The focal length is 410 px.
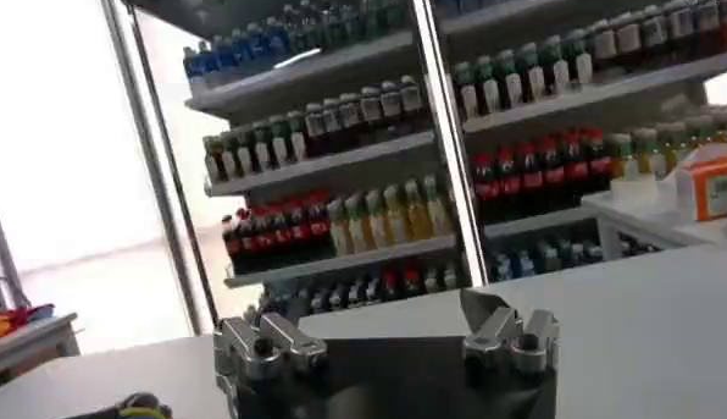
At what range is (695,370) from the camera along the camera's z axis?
0.315 meters

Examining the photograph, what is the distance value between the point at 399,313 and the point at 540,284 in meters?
0.209

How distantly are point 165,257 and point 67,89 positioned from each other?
1.108 metres

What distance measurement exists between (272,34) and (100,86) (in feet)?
4.607

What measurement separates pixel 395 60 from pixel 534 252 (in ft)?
2.798

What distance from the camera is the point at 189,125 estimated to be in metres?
2.219

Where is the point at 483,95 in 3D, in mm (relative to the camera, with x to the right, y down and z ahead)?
(402, -378, 1346)

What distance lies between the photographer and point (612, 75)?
1286 mm

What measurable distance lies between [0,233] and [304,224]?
2345 mm

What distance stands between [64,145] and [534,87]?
257.3 centimetres

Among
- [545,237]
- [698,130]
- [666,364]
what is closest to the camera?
[666,364]

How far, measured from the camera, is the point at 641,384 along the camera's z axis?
316mm

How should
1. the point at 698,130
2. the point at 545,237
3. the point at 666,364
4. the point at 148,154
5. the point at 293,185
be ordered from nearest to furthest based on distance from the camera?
the point at 666,364, the point at 698,130, the point at 545,237, the point at 293,185, the point at 148,154

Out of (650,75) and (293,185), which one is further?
(293,185)

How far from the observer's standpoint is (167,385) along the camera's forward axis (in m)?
0.538

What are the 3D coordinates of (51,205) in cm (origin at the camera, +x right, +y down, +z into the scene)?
(-189.8, -2.2, 248.1)

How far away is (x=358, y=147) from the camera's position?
1460mm

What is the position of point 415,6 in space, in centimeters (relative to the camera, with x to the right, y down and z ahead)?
(15.7, -61.1, 122.5)

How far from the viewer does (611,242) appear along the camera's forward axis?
1081mm

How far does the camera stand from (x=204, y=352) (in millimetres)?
631

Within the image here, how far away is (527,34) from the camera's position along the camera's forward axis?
1.486m

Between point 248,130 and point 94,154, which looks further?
point 94,154

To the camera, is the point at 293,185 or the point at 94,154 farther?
the point at 94,154
